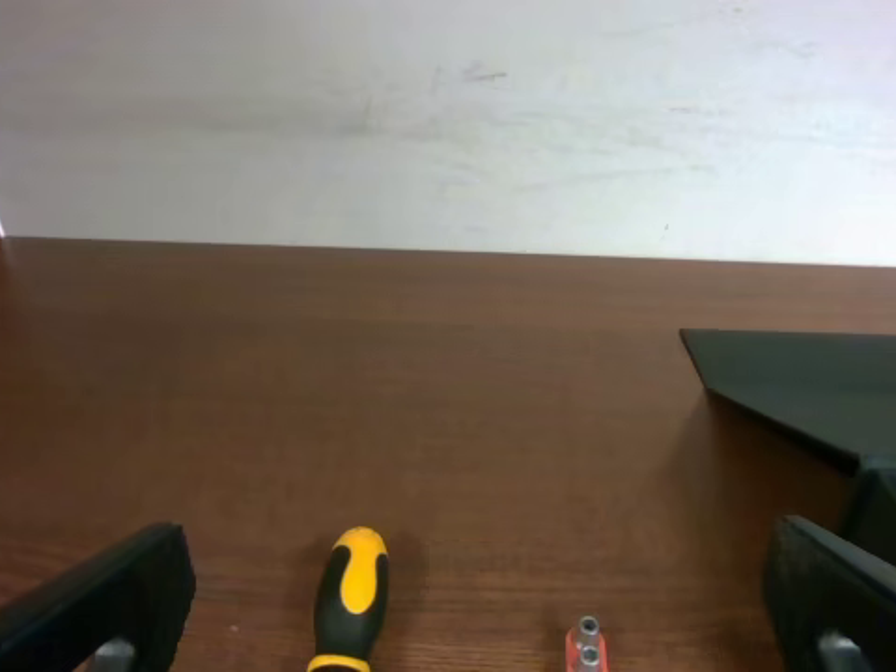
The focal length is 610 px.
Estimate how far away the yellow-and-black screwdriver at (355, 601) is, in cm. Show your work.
Real span ≈ 2.8 cm
Opposite edges: (317, 596), (385, 606)
Span in pixels = √((385 − 317)² + (606 − 596)²) = 69 px
Distance from the camera = focal length × real span ÷ span in pixels = 610 × 2.8 ÷ 69 = 24.8 cm
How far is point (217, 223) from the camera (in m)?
0.624
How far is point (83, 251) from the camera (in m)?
0.617
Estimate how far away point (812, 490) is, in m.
0.344
